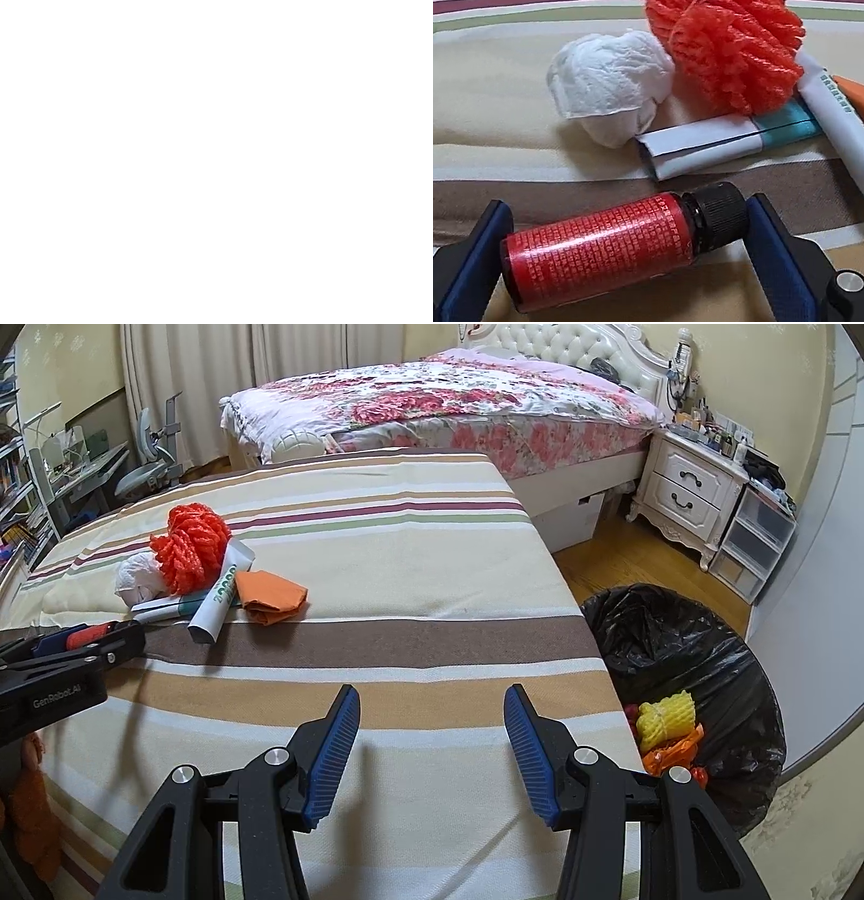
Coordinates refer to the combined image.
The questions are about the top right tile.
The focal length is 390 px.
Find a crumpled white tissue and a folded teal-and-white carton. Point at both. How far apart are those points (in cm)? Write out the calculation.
Crumpled white tissue: pixel (609, 87), depth ≈ 13.0 cm
Folded teal-and-white carton: pixel (723, 141), depth ≈ 14.0 cm
Difference in the image plane ≈ 4.6 cm
Depth difference = 14.0 - 13.0 = 1.0 cm
Distance = sqrt(difference in the image plane^2 + depth difference^2) = sqrt(4.6^2 + 1.0^2) = 4.7 cm
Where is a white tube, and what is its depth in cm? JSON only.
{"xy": [849, 125], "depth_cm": 13.7}
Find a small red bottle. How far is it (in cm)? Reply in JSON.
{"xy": [606, 251], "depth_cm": 9.6}
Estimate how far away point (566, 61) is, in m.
0.139
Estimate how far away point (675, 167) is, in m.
0.134
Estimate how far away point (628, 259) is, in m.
0.097
